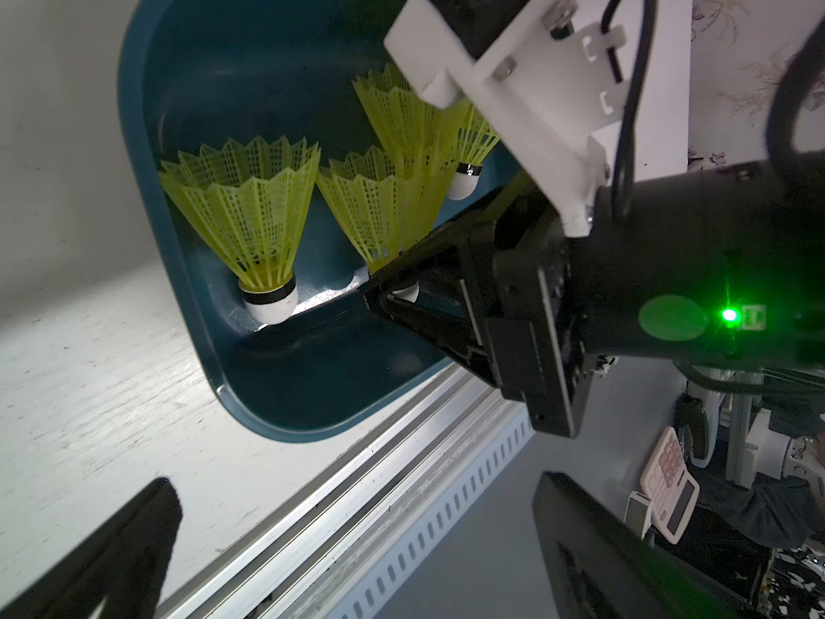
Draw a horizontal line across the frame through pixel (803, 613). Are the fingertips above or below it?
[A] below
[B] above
B
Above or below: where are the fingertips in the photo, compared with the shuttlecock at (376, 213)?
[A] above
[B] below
B
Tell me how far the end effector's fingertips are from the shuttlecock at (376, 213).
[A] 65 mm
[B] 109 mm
B
